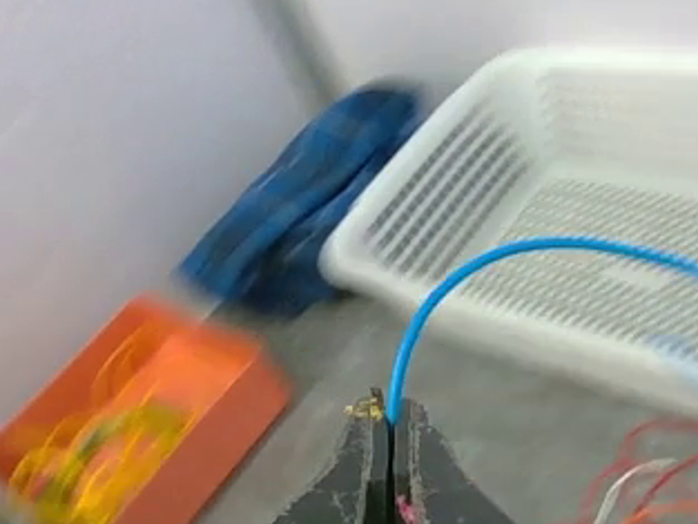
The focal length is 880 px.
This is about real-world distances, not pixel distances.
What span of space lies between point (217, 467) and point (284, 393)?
0.075 meters

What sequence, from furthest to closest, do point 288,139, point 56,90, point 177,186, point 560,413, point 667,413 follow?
point 288,139
point 177,186
point 56,90
point 560,413
point 667,413

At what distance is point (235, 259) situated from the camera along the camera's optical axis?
729 mm

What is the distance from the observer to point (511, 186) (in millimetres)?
740

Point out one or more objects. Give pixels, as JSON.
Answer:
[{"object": "thin blue cable", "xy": [554, 244]}]

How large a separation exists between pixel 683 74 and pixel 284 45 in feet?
1.405

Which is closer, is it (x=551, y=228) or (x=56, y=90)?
(x=551, y=228)

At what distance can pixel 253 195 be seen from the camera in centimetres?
80.4

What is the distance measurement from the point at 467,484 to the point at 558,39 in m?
0.657

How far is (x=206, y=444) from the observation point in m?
0.634

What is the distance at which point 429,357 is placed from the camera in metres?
0.663

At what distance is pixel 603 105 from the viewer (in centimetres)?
68.5

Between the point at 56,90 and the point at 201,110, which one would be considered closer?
the point at 56,90

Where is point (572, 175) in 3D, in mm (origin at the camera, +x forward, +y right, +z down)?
(737, 191, -74)

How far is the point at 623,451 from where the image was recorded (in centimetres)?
53.5

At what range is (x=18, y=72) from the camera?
732 millimetres

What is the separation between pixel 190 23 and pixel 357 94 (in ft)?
0.569

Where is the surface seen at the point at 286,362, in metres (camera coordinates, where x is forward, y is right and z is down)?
(0.729, -0.051, 0.084)
